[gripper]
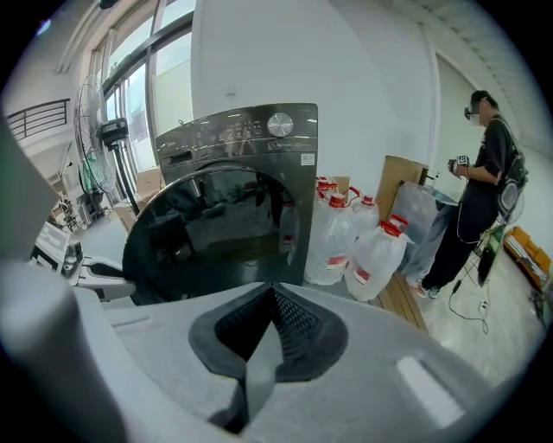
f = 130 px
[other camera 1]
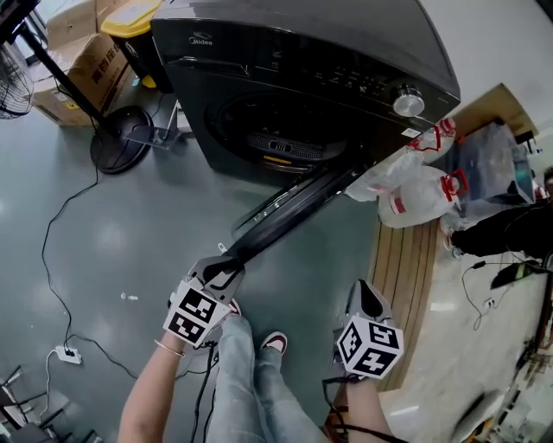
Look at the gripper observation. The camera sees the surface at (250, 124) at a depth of 30.4 centimetres.
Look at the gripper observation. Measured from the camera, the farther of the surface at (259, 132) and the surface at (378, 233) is the surface at (378, 233).
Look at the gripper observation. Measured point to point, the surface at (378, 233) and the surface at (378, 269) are 18.7 centimetres apart.
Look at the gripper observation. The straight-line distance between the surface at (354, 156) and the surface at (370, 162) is 16.6 centimetres.
